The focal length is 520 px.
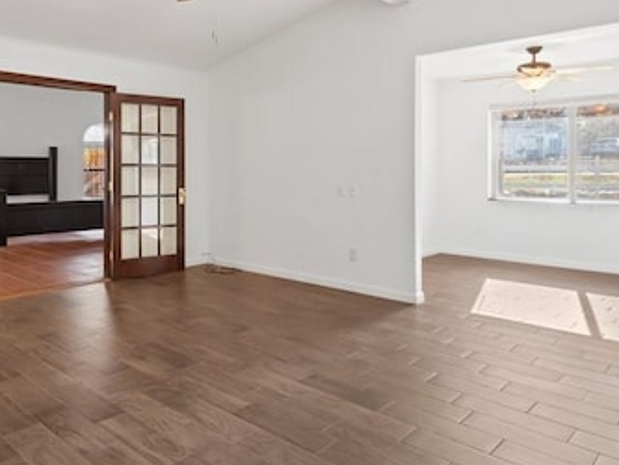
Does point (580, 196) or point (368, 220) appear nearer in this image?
point (368, 220)

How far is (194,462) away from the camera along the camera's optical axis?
2.34 m

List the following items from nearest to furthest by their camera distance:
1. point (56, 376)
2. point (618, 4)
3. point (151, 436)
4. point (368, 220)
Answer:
point (151, 436)
point (56, 376)
point (618, 4)
point (368, 220)

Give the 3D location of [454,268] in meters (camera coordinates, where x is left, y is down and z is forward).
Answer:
(-1.73, 0.41, 7.16)

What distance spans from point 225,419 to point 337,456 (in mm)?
590

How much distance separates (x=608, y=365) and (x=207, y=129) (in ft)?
15.5

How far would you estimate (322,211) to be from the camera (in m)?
5.80

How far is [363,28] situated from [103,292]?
12.4 ft

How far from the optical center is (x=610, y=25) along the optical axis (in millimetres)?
4207

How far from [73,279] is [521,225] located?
5819 mm

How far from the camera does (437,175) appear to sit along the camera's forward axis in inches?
325

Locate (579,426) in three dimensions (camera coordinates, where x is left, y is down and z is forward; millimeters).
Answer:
(-1278, 935, 3047)

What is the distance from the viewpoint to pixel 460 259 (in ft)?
25.7

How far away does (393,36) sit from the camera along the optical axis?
16.7ft

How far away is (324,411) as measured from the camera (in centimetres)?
293

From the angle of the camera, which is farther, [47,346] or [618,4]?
[618,4]

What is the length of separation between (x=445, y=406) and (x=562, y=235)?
496 cm

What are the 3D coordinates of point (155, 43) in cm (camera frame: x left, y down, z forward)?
(168, -206, 525)

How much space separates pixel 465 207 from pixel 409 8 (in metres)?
3.79

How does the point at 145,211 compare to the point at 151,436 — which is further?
the point at 145,211

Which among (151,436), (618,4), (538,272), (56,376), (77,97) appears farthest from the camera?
(77,97)

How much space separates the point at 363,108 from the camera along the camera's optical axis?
5.38m

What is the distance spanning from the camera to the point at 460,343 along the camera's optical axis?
4.23 meters
